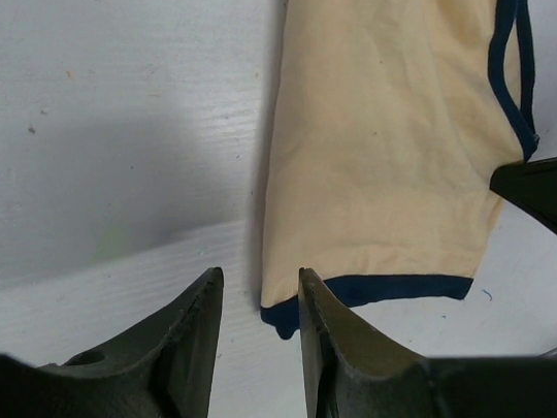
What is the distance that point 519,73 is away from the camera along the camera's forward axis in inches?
8.14

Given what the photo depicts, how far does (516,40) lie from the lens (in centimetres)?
19.5

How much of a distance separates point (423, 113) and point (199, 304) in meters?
0.13

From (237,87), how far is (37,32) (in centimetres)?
6.3

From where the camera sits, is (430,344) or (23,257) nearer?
(23,257)

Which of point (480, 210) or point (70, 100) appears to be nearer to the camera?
point (70, 100)

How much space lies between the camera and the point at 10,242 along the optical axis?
0.14m

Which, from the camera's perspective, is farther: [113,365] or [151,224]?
[151,224]

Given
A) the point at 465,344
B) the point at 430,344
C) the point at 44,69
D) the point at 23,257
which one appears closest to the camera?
the point at 44,69

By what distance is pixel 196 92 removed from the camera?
0.14m

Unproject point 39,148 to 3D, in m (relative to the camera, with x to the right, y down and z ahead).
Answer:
(-0.076, -0.019, 0.128)

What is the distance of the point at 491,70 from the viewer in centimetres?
19.4

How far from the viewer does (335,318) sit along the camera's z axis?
0.10m

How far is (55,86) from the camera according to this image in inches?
4.80

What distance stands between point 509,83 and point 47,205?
0.724 ft

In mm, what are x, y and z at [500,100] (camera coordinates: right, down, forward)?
(115, -56, 203)

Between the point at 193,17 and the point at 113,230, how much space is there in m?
0.08

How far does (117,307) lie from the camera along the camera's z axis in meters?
0.17

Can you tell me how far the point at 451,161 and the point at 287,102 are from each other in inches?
3.84

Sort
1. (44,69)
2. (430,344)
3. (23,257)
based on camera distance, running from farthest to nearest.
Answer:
(430,344), (23,257), (44,69)

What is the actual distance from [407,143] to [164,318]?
0.14m

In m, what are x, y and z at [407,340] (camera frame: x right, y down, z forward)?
(0.093, 0.094, 0.288)

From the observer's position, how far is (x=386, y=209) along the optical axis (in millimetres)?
197
